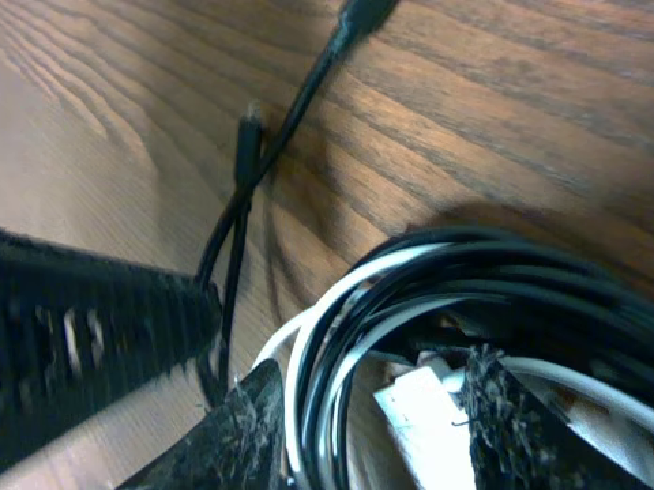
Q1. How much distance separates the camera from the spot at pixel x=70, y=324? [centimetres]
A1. 10.1 centimetres

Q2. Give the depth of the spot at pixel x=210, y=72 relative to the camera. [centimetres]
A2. 17.7 centimetres

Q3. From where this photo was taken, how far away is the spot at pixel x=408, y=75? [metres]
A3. 0.115 metres

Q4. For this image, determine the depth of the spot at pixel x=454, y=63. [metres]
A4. 0.106 metres

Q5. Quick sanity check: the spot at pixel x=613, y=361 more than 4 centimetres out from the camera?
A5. yes

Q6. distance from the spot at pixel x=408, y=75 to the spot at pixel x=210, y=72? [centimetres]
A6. 9.4 centimetres

